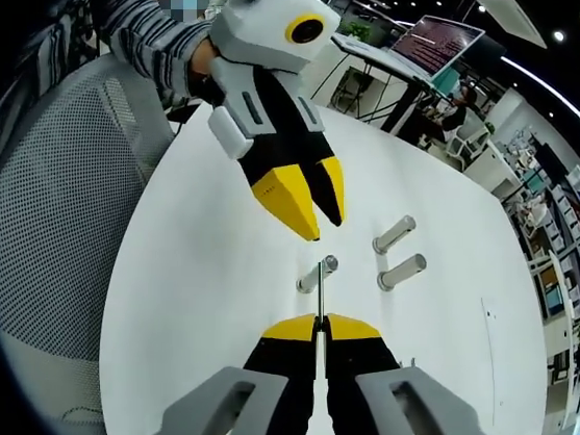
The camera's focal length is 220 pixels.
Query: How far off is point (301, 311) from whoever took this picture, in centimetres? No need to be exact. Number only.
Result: 20
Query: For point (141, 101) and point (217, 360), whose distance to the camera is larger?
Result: point (141, 101)
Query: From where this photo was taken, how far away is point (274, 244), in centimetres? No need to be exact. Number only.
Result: 23
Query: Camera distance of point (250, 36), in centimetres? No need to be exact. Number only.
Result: 10
